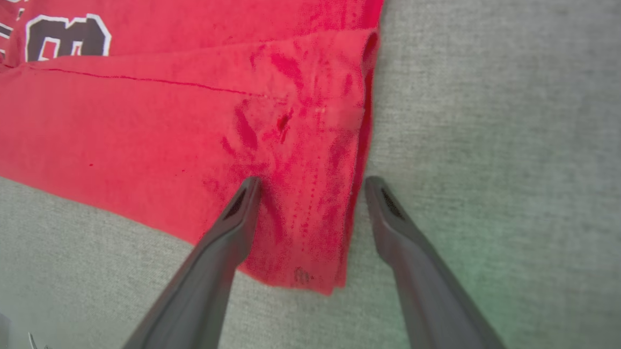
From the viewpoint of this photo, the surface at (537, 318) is 85 mm away.
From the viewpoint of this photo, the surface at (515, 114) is 84 mm away.
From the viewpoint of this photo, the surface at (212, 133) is 115 mm away.
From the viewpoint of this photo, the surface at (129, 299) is 137 mm away.
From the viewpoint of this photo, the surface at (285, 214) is 105 mm away.
